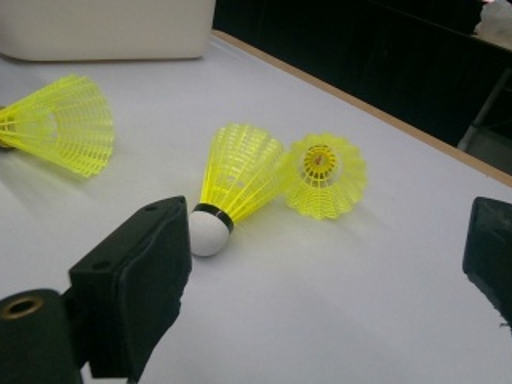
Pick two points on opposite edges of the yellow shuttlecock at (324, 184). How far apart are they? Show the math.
Actual size ≈ 6.3 cm
Edges: (324, 133), (324, 218)
Apparent size = 218 − 133 = 85 px
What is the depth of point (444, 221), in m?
0.305
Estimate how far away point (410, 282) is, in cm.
23.2
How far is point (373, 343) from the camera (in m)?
0.187
